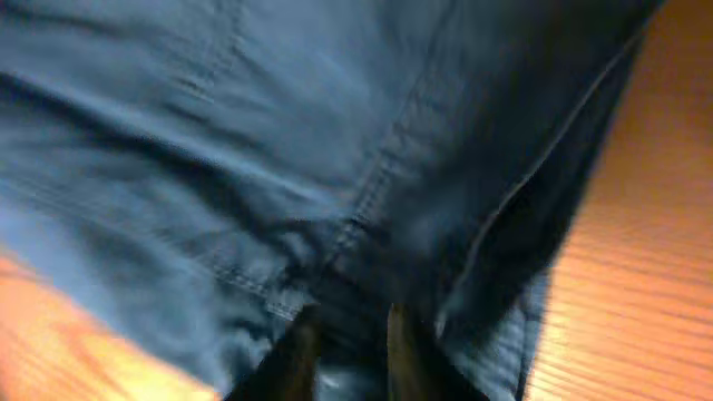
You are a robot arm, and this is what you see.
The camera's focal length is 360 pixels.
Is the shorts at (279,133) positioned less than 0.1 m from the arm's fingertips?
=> yes
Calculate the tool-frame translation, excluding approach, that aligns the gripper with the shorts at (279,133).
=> left by 0.030 m; up by 0.035 m
